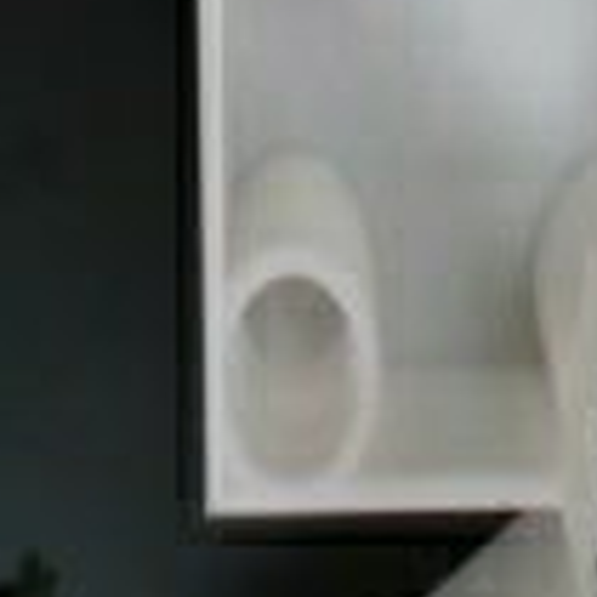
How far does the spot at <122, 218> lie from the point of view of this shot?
Looks like 193 mm.
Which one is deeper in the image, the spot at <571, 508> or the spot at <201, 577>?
That's the spot at <201, 577>.
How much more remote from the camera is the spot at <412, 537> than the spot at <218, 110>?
The spot at <412, 537> is 58 mm farther back.
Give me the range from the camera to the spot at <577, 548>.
The depth is 167 mm.
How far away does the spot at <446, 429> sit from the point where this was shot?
The depth is 187 mm.
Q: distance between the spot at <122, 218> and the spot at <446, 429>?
Straight line: 73 mm.
